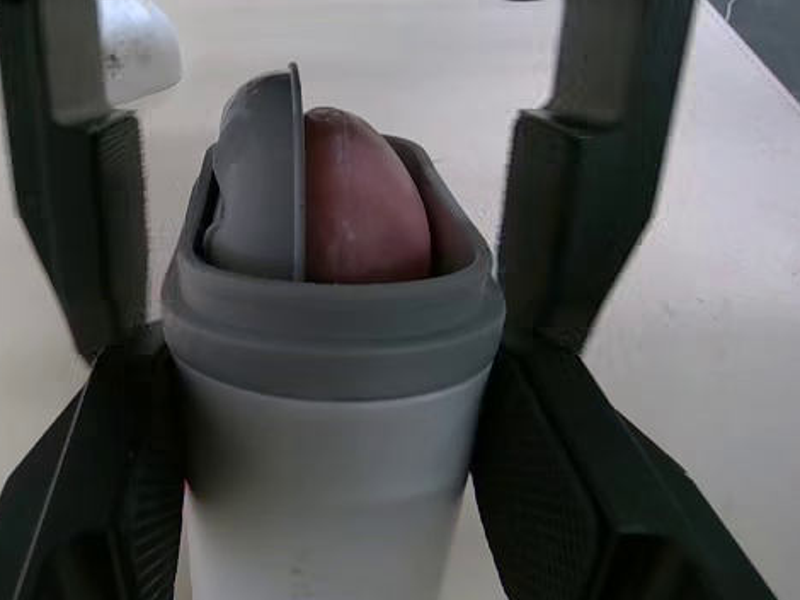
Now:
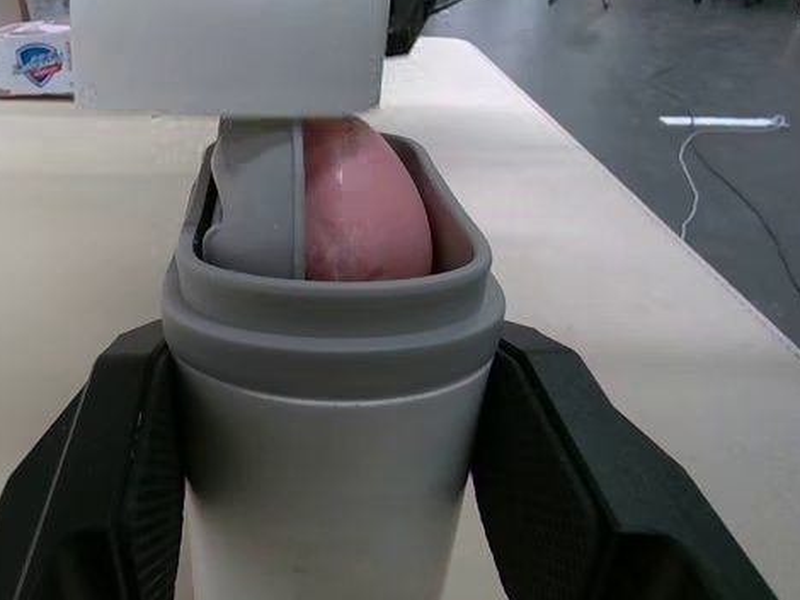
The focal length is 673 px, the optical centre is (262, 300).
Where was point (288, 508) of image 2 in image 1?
moved
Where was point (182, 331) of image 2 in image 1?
on the gripper
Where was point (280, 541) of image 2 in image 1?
moved
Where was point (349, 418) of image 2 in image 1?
moved
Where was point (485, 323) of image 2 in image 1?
on the gripper
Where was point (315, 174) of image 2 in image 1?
moved
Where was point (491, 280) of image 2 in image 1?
on the gripper
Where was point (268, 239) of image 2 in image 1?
moved
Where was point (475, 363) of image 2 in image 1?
on the gripper
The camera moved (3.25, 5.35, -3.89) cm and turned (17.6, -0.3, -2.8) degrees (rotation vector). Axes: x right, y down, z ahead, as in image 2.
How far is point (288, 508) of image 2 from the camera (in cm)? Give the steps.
Match in image 1: it moved, so can't triangulate
Estimated depth: about 7.9 cm
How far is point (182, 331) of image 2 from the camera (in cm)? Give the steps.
Match in image 1: it moves with the camera, so can't triangulate
Estimated depth: about 7.4 cm
